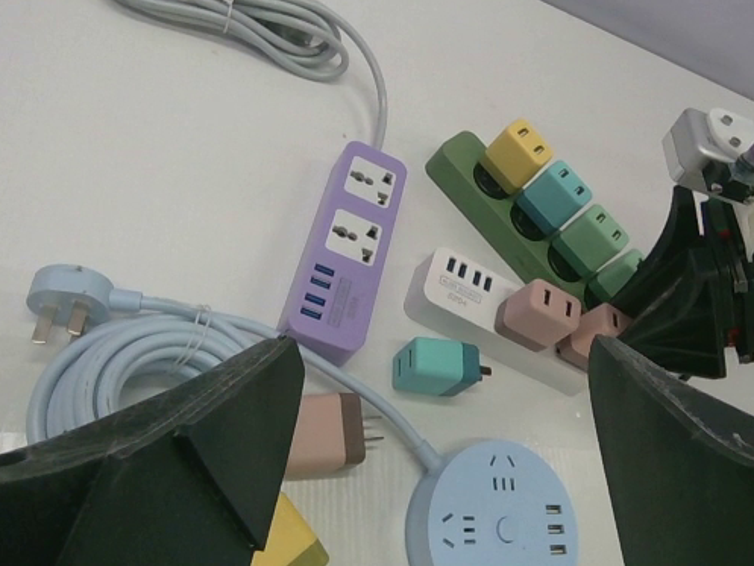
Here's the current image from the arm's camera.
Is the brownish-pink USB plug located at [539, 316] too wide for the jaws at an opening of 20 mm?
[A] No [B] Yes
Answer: B
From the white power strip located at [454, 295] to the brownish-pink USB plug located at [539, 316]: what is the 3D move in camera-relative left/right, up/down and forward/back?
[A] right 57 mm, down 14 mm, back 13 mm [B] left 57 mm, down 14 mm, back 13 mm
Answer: A
